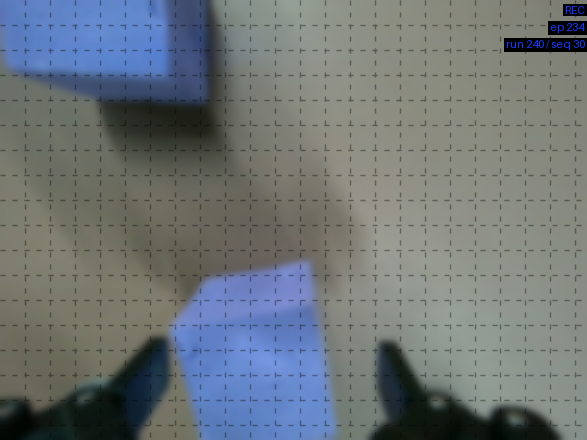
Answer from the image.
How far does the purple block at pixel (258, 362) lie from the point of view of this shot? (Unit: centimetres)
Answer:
about 14.5 centimetres
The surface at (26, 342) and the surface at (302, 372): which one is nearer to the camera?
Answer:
the surface at (302, 372)
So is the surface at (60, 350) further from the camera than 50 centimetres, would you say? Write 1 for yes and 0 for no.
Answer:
0
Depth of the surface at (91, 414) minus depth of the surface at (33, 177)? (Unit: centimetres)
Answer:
about -9.8 centimetres
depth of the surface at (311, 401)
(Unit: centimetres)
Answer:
about 14.7 centimetres
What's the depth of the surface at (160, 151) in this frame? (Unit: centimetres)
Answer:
about 19.0 centimetres
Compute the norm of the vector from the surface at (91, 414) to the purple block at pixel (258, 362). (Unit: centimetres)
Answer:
about 6.4 centimetres
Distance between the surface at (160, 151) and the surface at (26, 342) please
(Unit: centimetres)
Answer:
about 14.2 centimetres
